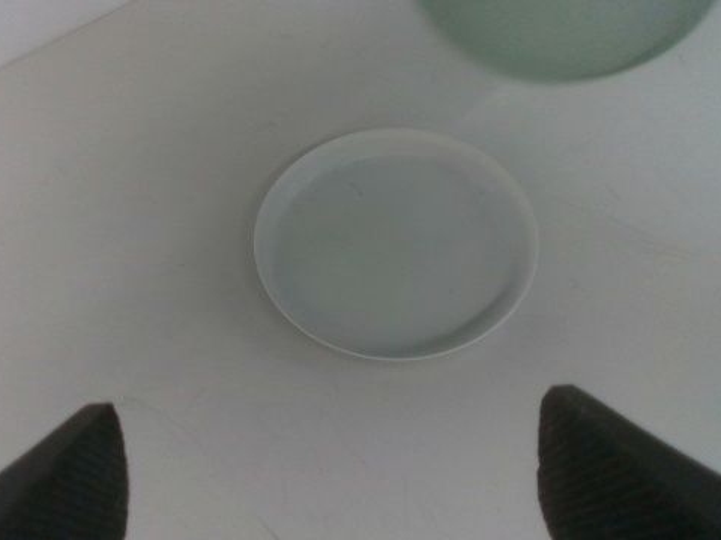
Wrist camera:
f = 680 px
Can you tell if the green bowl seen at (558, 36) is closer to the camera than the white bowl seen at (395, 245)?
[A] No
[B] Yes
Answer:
[B]
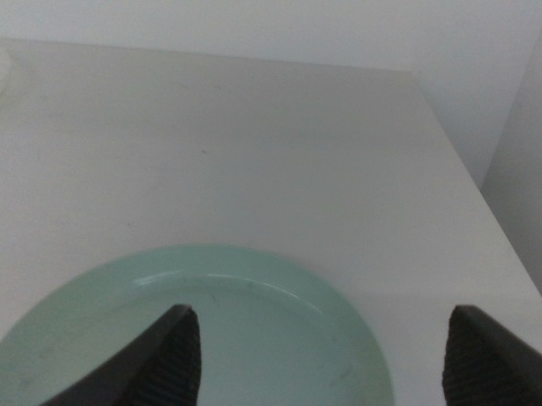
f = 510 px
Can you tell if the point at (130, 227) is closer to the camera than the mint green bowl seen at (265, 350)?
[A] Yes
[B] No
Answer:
[B]
